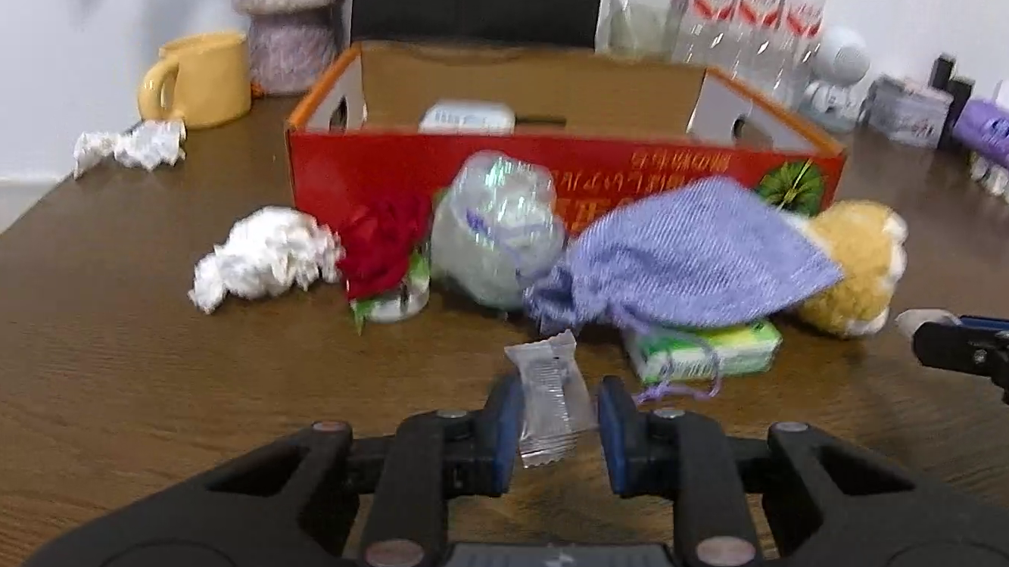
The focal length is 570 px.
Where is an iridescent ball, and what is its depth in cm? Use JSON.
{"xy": [496, 227], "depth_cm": 23.9}
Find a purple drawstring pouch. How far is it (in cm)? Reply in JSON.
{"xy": [686, 257], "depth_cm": 24.1}
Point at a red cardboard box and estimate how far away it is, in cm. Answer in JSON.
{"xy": [383, 166], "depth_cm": 27.7}
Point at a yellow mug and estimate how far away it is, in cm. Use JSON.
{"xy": [201, 79], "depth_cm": 43.5}
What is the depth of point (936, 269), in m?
0.366
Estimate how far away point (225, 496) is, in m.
0.064
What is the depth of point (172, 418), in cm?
18.4
